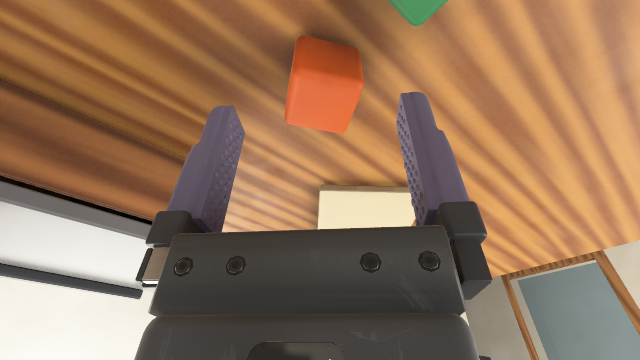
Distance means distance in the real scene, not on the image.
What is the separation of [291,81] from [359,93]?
0.111 ft

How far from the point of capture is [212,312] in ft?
0.206

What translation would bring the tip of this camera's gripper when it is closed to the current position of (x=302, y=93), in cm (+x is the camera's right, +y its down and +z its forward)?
(-0.7, -1.4, 1.7)

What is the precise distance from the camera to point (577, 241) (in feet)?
1.155

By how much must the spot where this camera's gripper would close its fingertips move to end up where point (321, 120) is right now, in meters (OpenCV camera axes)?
(0.002, -0.003, 0.030)

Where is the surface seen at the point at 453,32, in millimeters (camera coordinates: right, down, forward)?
(71, -78, 155)

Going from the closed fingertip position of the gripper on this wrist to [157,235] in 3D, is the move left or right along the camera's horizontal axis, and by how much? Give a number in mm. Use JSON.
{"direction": "left", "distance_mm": 46}

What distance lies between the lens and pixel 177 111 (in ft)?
0.654

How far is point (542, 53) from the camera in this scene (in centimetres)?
16.3

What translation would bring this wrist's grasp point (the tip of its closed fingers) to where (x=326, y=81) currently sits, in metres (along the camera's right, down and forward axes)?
(0.004, -0.018, 0.011)

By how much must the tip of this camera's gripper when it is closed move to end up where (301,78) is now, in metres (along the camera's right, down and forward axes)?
(-0.007, -0.019, 0.010)

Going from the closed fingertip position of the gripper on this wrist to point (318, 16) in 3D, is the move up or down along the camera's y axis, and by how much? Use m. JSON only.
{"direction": "up", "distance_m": 0.055}

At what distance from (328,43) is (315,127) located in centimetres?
4.4

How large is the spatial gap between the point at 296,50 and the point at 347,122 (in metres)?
0.045

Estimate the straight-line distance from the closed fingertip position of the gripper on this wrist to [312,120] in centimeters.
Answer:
3.1

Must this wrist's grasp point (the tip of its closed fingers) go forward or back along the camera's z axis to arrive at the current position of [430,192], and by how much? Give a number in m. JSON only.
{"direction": "back", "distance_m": 0.039}

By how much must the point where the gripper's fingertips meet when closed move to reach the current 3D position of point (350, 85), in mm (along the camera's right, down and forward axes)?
(16, -17, 13)

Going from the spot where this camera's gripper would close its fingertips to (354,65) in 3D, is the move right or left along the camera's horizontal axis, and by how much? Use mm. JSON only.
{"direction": "right", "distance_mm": 19}

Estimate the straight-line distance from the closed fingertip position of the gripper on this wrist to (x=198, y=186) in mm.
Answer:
58

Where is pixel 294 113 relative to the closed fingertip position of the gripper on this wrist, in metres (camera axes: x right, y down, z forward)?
(-0.012, -0.006, 0.027)
